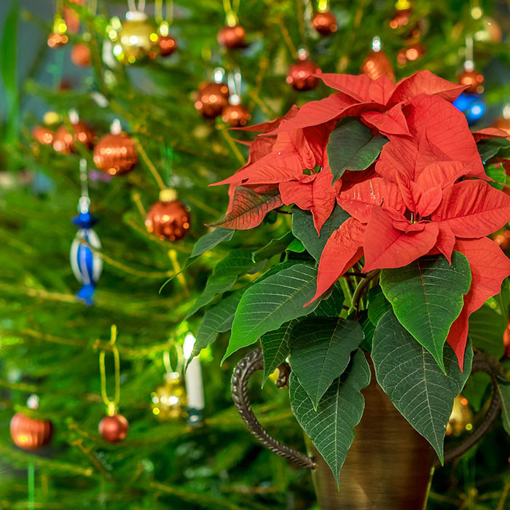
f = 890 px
What depth would a depth sensor at the camera report for the ornament hanging loop at (103, 373) (inches)? Roughly 42.0 inches.
Please report the distance between the lens and the gold bauble ornament at (135, 38). Use inches. Close to 42.2 inches.
Work out how far the red bauble ornament at (168, 217) is from the camera's viewpoint. Use inches. Close to 39.8 inches.
Distance from camera: which is greater, the blue ornament at (86, 256) or the green leaf at (418, 379)? Farther: the blue ornament
Depth reading at point (454, 291) (inches)? Maybe 25.9 inches.
For my depth test, please say which of point (80, 254) and the ornate scroll handle at (248, 413) is the farther object. Farther: point (80, 254)
If I'm looking through this camera, how far away is point (475, 272) (inches)? Close to 26.5 inches.
